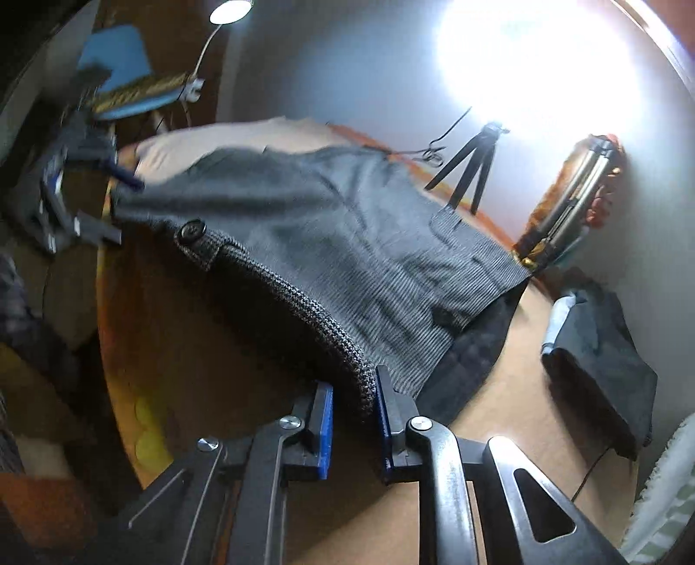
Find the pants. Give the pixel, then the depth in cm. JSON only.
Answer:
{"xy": [348, 244], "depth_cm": 26.4}

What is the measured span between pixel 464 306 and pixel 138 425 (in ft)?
0.958

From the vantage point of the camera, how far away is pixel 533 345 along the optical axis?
0.287 metres

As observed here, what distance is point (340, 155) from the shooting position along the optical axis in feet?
1.357

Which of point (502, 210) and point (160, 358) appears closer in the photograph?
point (160, 358)

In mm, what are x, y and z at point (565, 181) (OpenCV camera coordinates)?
(374, -195, 324)

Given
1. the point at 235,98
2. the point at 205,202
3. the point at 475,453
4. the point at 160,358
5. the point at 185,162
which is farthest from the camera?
the point at 235,98

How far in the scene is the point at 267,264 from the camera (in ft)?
0.739

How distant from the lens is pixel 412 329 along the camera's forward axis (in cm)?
22.3

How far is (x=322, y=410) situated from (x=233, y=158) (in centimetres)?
35.1

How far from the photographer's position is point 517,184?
440mm

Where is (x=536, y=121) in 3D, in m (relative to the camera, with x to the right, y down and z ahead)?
(0.354, -0.326, 0.339)

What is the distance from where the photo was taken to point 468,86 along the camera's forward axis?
0.400 metres

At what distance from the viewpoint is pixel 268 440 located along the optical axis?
6.7cm

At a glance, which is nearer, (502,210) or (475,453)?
(475,453)

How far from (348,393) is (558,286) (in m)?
0.504

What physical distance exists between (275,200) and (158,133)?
2.694 ft

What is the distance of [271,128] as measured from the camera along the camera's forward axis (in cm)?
54.8

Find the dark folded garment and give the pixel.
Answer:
(604, 343)
